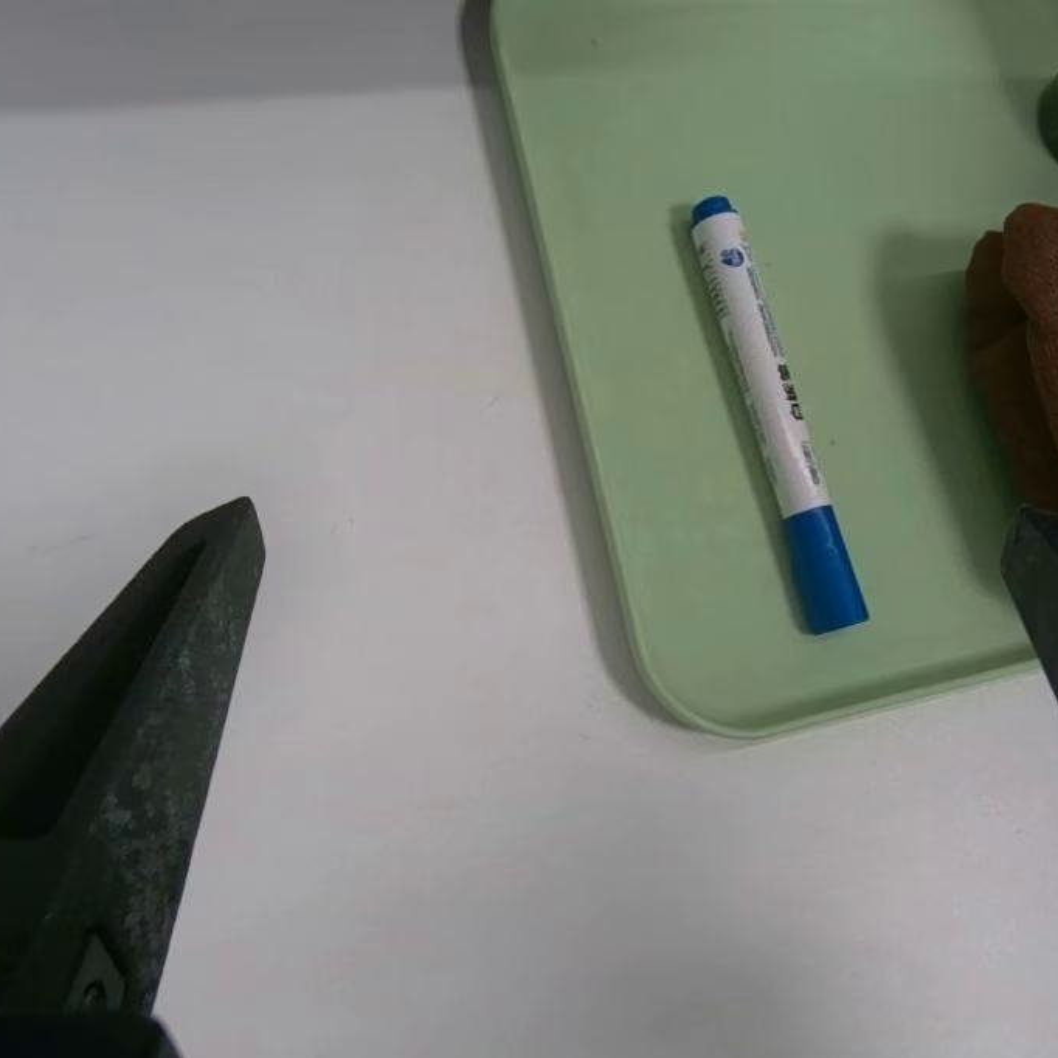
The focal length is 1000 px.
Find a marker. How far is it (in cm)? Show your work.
Location: (826, 579)
Edge pixels: (711, 197), (840, 629)
Size in pixels = sqrt((840 - 711)^2 + (629 - 197)^2) = 451 px
Physical size ≈ 14.3 cm
Depth = focal length * physical size / size in pixels = 1000 * 14.3 / 451 = 31.7 cm
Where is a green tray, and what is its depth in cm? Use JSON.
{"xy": [833, 110], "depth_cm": 35.9}
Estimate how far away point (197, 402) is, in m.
0.285
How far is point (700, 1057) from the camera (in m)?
0.283
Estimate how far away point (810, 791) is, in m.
0.307
